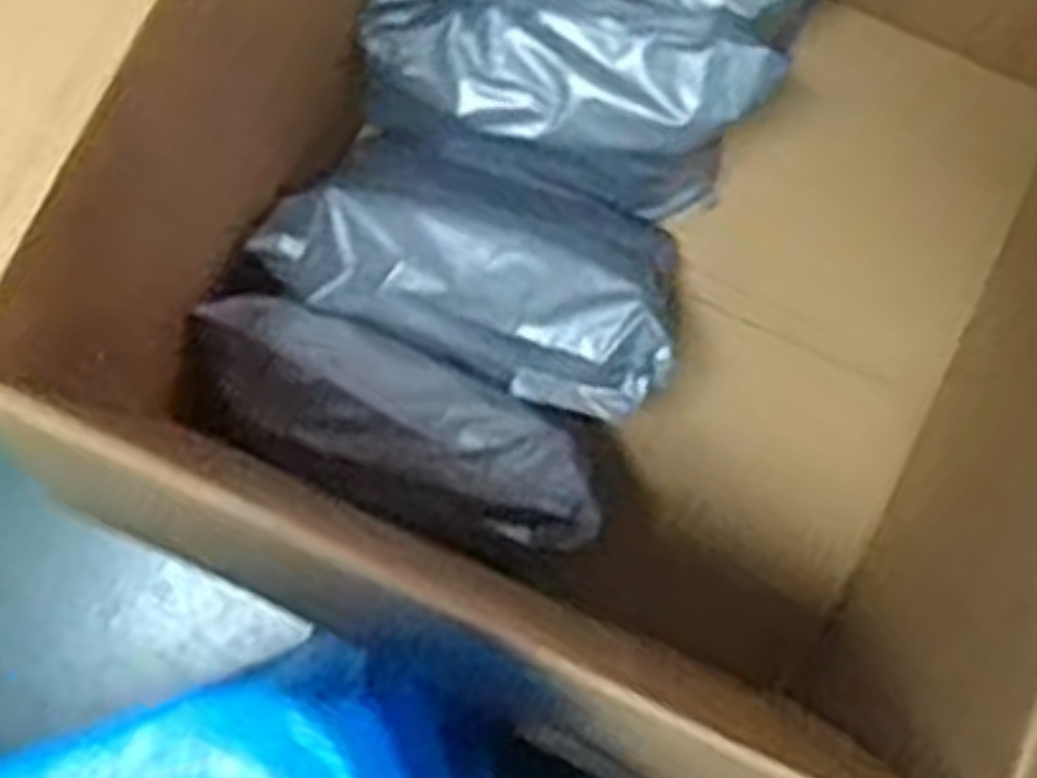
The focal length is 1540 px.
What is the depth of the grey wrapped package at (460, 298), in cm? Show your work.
Edge pixels: (273, 207), (671, 377)
Actual size ~ 21.1 cm
Apparent size = sqrt((671 - 273)**2 + (377 - 207)**2) = 433 px
Depth = focal length * actual size / apparent size = 1540 * 21.1 / 433 = 75.0 cm
